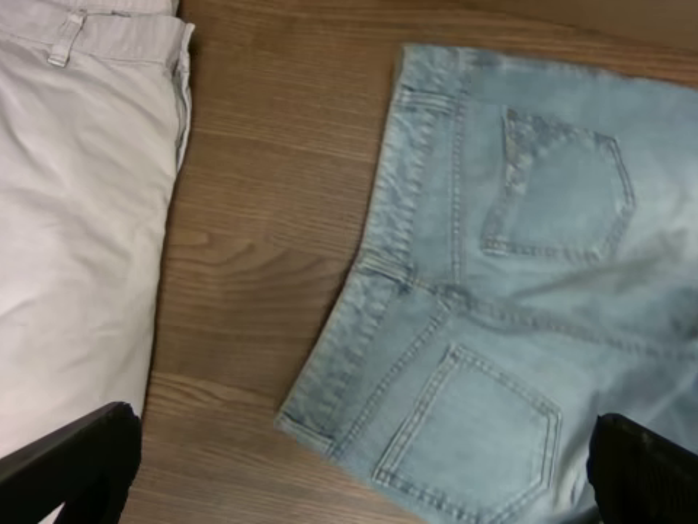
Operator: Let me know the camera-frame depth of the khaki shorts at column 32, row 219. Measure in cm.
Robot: 36.6 centimeters
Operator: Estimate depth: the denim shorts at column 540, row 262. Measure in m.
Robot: 0.409 meters
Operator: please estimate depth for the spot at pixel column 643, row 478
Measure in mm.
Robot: 76 millimeters
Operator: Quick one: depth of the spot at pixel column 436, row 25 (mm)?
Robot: 430 millimeters
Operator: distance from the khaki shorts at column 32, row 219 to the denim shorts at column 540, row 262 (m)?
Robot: 0.412 meters
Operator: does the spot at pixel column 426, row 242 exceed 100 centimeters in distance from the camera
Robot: nope
